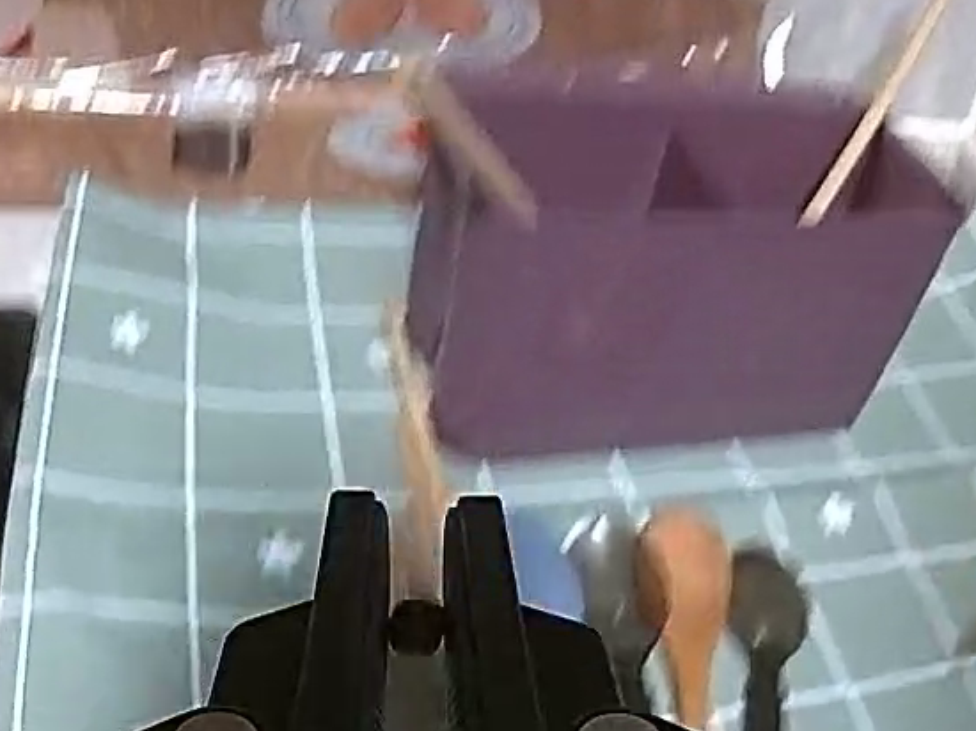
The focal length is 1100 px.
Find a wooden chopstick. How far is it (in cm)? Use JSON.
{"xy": [409, 416], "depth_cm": 37.8}
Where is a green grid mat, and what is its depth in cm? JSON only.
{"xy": [192, 460], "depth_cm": 35.5}
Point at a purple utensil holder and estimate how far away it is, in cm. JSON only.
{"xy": [671, 318], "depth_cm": 34.8}
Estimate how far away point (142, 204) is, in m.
0.455
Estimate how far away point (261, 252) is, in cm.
45.3
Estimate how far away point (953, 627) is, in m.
0.328
